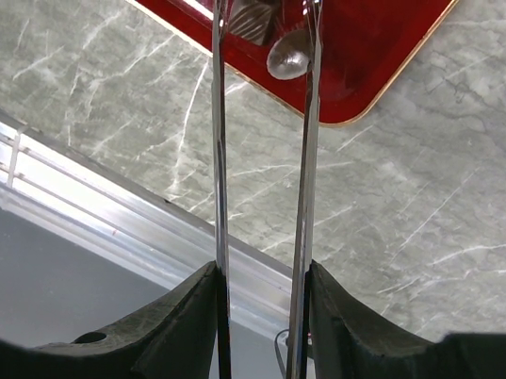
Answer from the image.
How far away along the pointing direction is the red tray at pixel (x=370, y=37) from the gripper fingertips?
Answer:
15.4 centimeters
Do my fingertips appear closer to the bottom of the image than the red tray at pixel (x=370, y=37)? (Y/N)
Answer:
Y
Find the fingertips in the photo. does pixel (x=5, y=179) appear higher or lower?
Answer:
higher
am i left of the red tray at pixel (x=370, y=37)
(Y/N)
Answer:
Y
